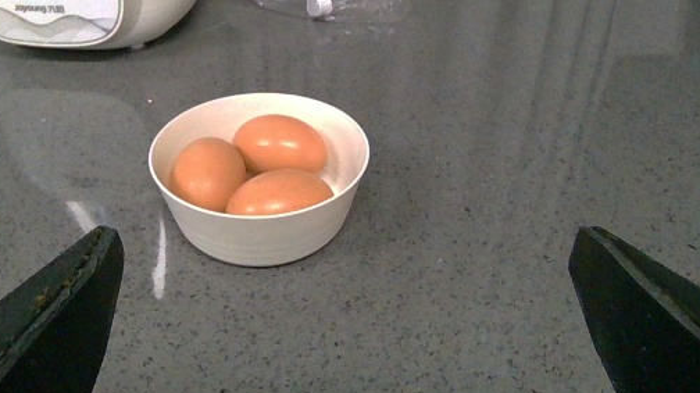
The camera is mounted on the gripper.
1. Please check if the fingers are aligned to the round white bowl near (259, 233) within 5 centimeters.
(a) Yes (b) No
(b) No
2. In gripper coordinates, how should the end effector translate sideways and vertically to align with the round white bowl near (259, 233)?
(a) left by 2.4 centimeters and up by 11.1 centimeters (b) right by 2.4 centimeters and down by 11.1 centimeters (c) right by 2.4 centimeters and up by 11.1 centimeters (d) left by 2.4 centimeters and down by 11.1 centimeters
(d) left by 2.4 centimeters and down by 11.1 centimeters
